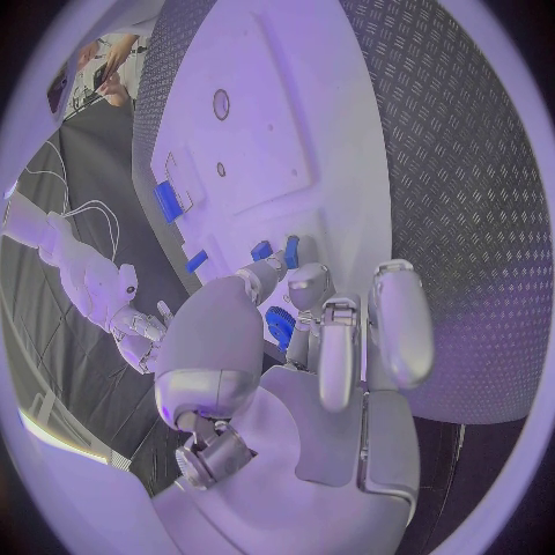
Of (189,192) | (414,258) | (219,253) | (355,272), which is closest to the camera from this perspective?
(414,258)

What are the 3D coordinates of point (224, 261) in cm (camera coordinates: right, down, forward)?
(-8.8, -2.1, 23.9)

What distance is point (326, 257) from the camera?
13.0cm

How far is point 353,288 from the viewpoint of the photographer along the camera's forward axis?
133 millimetres

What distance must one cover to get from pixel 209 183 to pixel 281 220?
103mm

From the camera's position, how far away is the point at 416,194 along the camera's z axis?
0.237 feet

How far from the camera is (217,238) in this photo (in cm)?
21.8

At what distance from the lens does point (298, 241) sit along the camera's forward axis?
13.1 centimetres

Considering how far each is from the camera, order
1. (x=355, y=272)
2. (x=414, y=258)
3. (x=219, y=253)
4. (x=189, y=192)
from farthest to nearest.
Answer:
(x=219, y=253)
(x=189, y=192)
(x=355, y=272)
(x=414, y=258)

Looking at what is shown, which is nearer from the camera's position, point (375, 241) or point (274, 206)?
point (375, 241)

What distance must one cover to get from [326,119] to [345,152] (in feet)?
0.07

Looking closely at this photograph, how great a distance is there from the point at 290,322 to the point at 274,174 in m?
0.15

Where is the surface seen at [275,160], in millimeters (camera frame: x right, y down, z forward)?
(-4, -72, 107)

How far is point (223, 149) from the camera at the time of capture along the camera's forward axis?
0.419 ft

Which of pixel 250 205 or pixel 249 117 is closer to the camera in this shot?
pixel 249 117

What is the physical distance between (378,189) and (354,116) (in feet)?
0.13

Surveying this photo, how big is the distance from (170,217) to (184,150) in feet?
0.39

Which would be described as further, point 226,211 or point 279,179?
point 226,211

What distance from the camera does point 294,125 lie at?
0.09m

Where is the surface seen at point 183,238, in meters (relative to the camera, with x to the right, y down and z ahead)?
(-0.224, -0.074, 0.319)

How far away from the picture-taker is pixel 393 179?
7.7 cm

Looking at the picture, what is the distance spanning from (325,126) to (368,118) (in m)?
0.03

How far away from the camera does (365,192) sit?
0.09m
